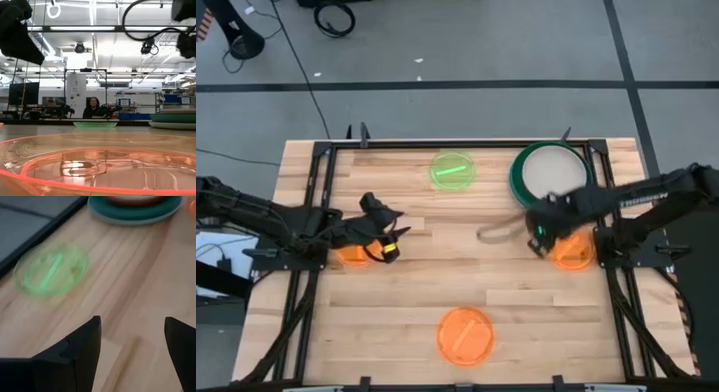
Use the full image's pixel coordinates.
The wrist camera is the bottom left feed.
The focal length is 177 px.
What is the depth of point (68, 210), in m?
0.494
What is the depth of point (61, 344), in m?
0.069
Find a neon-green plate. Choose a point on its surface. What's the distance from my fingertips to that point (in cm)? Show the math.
Where the fingertips would meet: pixel (136, 326), depth: about 11.0 cm
Neon-green plate: pixel (50, 269), depth: about 36.2 cm
Ahead = object depth - fingertip depth = 36.2 - 11.0 = 25.2 cm
Right of the fingertips: about -15.2 cm
Down from the fingertips: about -7.3 cm
Distance = sqrt(ahead^2 + right^2 + down^2) = sqrt(25.2^2 + (-15.2)^2 + (-7.3)^2) = 30.3 cm
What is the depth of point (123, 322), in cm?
28.1
